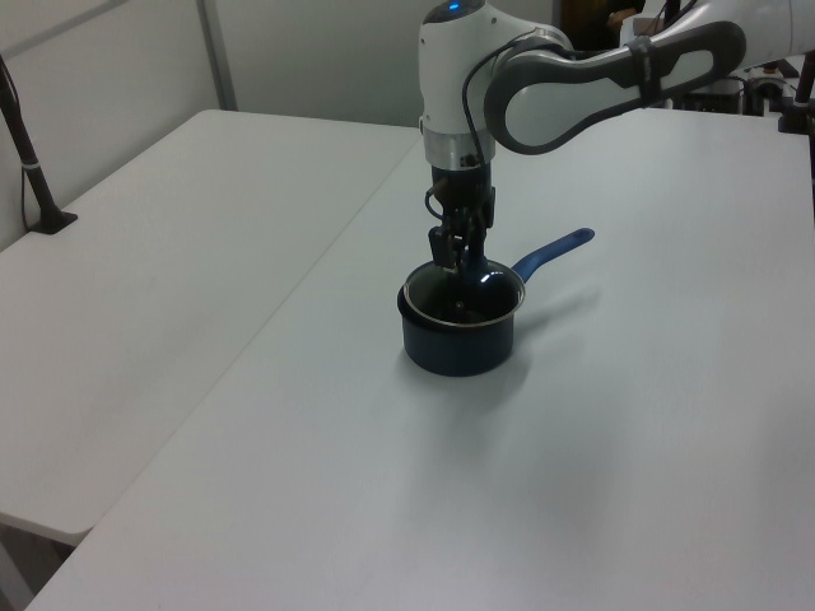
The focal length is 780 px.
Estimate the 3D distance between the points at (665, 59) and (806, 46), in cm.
15.7
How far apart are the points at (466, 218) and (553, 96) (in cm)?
24.6
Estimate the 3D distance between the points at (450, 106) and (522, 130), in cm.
12.1
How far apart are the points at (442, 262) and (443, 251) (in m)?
0.025
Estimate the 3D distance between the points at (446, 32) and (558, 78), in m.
0.141
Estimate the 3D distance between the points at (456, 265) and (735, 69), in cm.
40.1
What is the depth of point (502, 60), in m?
0.830
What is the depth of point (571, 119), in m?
0.787
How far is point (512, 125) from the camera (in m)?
0.792
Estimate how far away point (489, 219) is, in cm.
105.8
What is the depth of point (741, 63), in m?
0.781
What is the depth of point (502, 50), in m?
0.858
